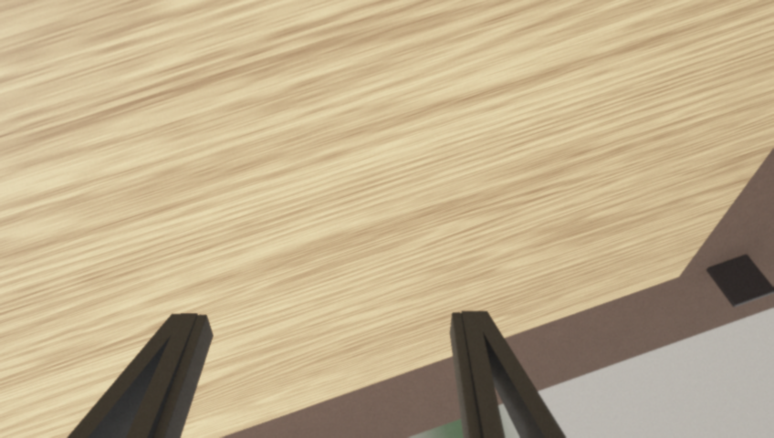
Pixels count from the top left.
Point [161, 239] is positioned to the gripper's left.
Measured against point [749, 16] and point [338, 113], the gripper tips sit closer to point [338, 113].
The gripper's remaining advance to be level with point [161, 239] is 15.5 cm.
